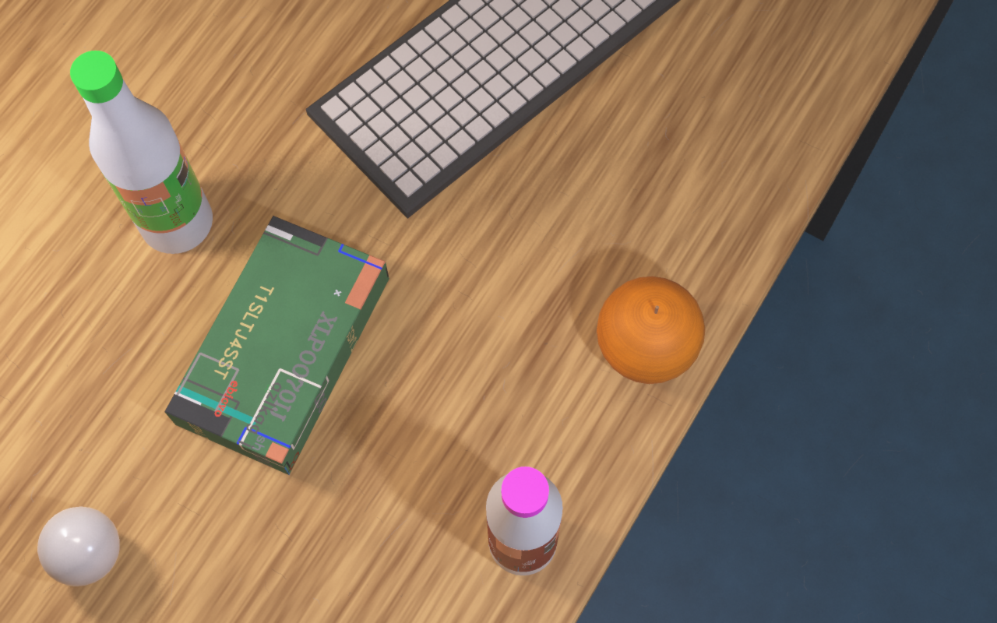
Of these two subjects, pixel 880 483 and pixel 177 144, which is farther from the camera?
pixel 880 483

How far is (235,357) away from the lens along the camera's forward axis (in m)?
1.00

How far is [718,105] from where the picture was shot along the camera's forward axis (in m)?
1.12

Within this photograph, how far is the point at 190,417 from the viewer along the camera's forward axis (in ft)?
3.22

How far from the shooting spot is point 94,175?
1.10 meters

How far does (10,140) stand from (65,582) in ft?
1.28

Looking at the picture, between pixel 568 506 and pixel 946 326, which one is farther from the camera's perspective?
pixel 946 326

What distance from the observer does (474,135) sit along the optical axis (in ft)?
3.57

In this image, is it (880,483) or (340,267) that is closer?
(340,267)

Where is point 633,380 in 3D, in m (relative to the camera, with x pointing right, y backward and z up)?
(0.102, -0.998, -0.052)

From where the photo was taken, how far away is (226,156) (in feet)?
3.62

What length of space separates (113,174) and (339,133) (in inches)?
8.41

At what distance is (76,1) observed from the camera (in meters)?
1.16

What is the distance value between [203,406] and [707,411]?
0.83 meters

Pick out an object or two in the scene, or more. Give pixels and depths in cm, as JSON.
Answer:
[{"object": "ball", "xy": [79, 546], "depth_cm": 93.0}]

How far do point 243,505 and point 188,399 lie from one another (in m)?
0.09

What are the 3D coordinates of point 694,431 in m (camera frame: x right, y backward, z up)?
(0.244, -1.651, -0.149)

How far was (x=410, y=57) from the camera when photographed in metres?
1.12
